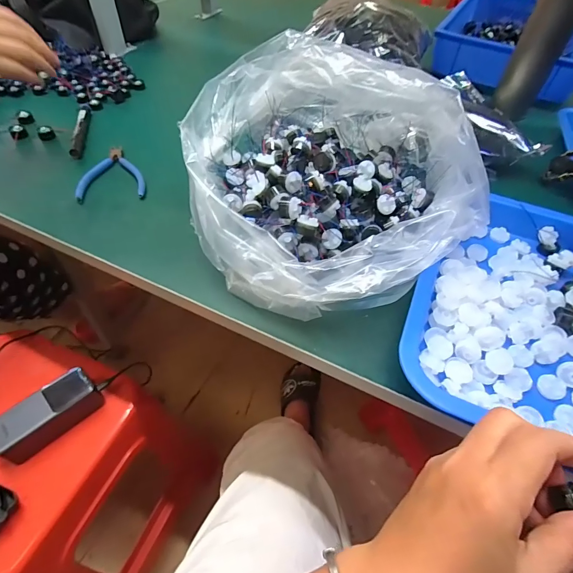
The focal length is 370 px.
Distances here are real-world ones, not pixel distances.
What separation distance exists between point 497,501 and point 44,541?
0.539 meters

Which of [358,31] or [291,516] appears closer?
[291,516]

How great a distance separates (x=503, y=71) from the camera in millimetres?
634

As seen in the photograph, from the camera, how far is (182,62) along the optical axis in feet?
3.002

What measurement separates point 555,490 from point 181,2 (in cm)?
113.4

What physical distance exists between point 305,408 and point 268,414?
12.9 cm

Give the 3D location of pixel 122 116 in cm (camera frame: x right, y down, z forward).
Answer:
(-26.9, -28.0, 60.5)

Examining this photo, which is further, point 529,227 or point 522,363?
point 529,227

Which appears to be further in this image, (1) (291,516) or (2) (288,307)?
(1) (291,516)

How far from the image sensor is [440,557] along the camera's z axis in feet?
0.568

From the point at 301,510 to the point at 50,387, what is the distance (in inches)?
15.09

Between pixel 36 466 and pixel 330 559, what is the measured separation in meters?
0.477

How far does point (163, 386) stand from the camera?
49.77 inches

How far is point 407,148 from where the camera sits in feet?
1.579

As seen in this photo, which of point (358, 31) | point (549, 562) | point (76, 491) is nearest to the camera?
point (549, 562)

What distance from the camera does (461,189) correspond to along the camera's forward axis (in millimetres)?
339

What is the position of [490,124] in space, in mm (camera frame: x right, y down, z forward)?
(280, -223, 507)

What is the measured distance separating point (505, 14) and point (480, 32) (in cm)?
6.0

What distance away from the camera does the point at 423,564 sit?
177 mm

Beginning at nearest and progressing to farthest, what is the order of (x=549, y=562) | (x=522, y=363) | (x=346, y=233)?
(x=549, y=562)
(x=522, y=363)
(x=346, y=233)

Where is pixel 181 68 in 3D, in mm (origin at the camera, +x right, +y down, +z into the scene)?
(-258, -537, 907)

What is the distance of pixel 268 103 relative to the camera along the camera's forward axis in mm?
447

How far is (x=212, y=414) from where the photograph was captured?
1.015m
